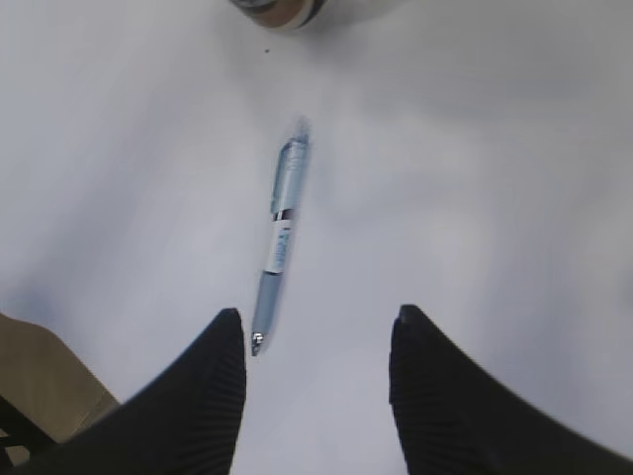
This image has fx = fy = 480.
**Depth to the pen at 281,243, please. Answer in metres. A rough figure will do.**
around 0.30 m

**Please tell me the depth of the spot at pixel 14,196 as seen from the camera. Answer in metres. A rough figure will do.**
around 0.38 m

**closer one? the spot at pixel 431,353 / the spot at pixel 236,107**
the spot at pixel 431,353

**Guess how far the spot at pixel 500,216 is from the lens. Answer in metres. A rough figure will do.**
around 0.27 m

